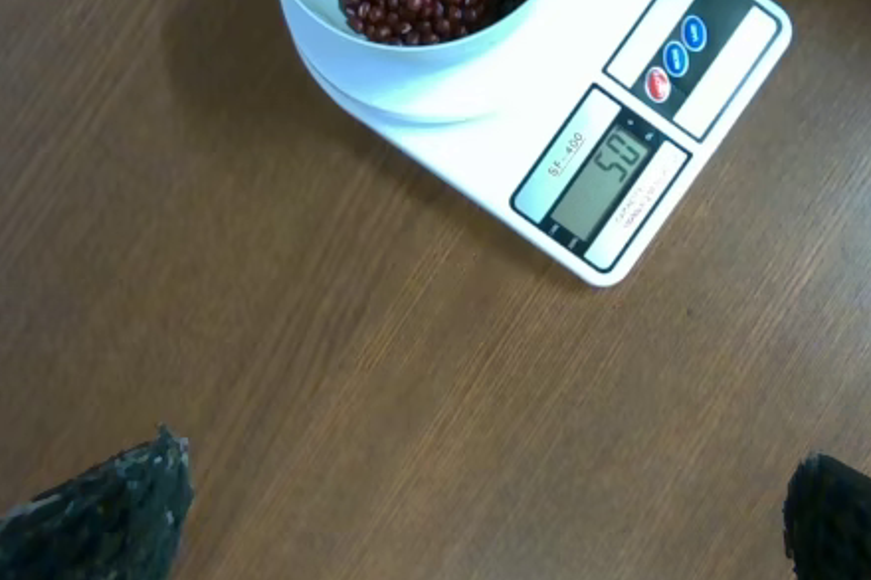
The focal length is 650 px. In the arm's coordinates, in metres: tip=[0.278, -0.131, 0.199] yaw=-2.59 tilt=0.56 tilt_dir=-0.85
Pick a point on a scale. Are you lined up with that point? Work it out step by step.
Scale: at (569, 117)
Spot straight below the gripper: (542, 371)
Gap right in the image ≈ 0.013 m
Gap up in the image ≈ 0.115 m
Image right, in the arm's axes = (cos(yaw), sin(yaw)) = (cos(-2.59), sin(-2.59)) = (-0.852, -0.524)
Image up, in the arm's axes = (-sin(yaw), cos(yaw)) = (0.524, -0.852)
Move = gap right · image right + gap up · image up = 0.013 · (-0.852, -0.524) + 0.115 · (0.524, -0.852) = (0.049, -0.105) m
New position = tip + move = (0.278, -0.131) + (0.049, -0.105) = (0.327, -0.236) m
Distance to move = √(0.049² + (-0.105)²) = 0.116 m
Lined up (within 0.02 m)? 0.116 ≥ 0.02, so no
